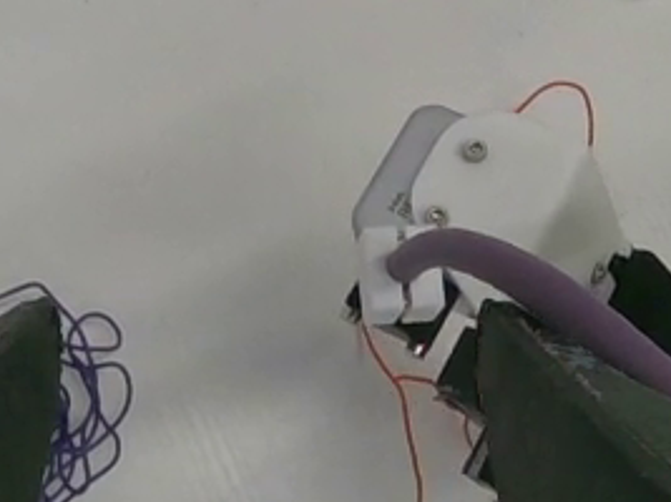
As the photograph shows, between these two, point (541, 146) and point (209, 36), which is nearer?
point (541, 146)

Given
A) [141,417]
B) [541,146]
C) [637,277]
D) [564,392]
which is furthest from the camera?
[141,417]

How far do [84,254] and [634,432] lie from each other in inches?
12.78

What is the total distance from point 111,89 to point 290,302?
0.118m

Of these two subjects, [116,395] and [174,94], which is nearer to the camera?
[116,395]

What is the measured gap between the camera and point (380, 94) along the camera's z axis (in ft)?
1.430

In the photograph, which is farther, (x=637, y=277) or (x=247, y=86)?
(x=247, y=86)

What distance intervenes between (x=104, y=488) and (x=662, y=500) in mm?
320

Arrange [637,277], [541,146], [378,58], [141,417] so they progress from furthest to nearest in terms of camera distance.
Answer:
1. [378,58]
2. [141,417]
3. [637,277]
4. [541,146]

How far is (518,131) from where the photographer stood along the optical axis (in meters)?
0.236

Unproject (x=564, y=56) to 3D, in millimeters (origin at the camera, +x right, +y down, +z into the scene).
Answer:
(105, -90, 459)

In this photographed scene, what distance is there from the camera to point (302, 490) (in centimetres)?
38.7

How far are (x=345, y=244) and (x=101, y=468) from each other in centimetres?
13.3

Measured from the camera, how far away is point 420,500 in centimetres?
39.6

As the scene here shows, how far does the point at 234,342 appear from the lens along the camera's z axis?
39.6 centimetres

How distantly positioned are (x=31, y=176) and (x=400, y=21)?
178mm

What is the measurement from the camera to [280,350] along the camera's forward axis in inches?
15.71

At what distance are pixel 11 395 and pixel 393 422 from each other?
0.292m

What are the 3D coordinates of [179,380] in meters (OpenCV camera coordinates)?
(-0.062, 0.051, 0.388)

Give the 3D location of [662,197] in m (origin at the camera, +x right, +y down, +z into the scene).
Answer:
(0.146, -0.025, 0.451)

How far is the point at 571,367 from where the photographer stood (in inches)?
4.50

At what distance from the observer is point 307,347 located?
402 mm

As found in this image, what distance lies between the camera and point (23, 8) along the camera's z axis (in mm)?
413
